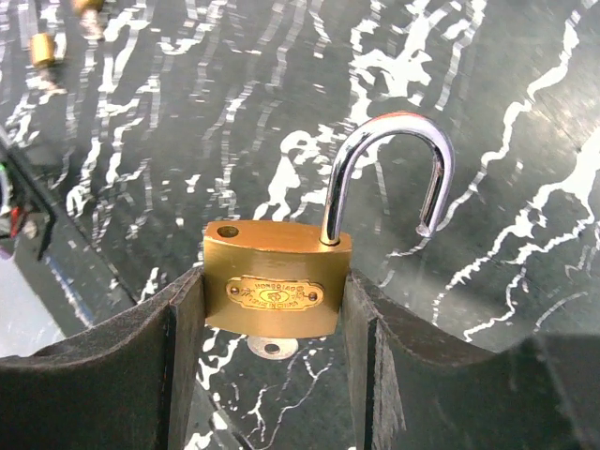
the spot at <77, 120> z distance from camera: 15 in
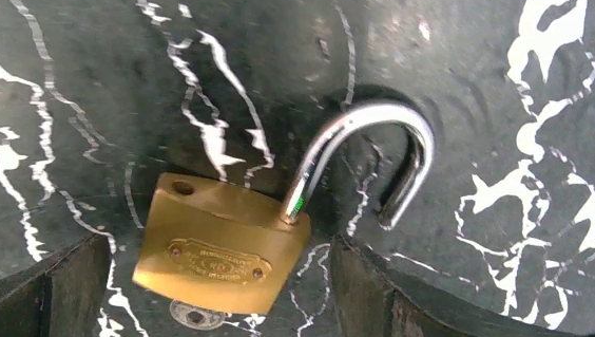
the spot at <359, 89> z distance from camera: 5 in
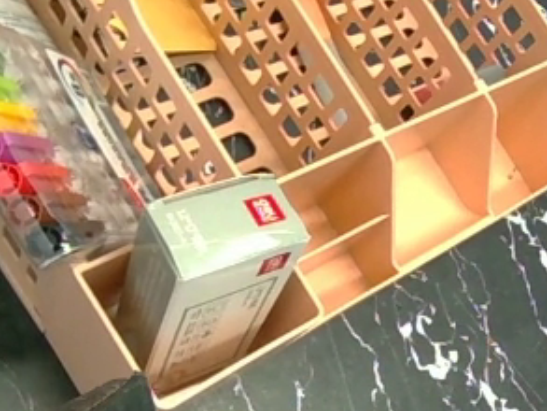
the spot at <338, 172> z distance from camera: 16 in
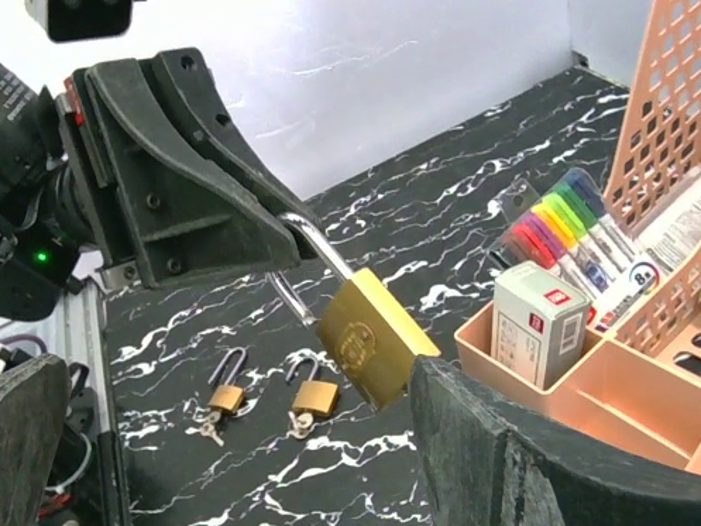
the spot at <189, 327> z distance from camera: 27 in
